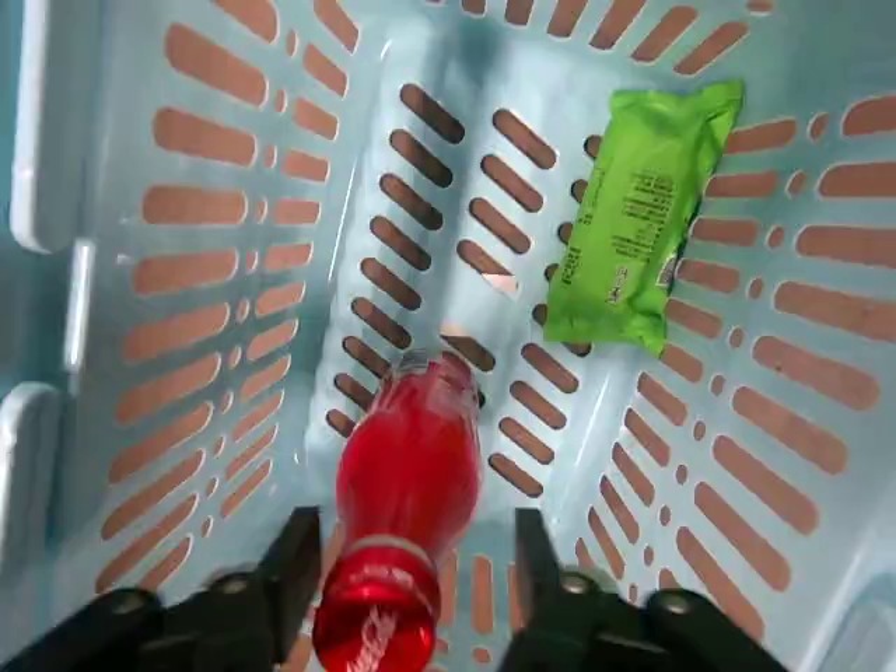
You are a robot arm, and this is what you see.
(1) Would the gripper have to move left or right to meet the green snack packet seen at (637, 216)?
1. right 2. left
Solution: 1
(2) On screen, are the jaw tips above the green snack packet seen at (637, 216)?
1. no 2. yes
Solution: 1
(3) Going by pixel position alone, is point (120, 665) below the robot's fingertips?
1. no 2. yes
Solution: 2
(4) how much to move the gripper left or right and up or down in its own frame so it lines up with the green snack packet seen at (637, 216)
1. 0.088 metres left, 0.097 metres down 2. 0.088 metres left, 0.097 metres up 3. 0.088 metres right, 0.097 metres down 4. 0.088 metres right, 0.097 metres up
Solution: 4
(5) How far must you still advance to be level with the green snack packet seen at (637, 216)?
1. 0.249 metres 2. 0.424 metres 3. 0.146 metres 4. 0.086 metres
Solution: 4
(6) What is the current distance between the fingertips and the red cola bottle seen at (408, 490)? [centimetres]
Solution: 1.2 centimetres
